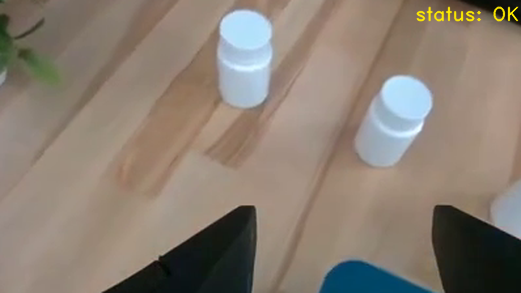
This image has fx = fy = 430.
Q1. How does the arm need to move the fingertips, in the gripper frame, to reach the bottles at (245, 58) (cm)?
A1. 5.8 cm to the left, 1.6 cm up, 20.1 cm forward

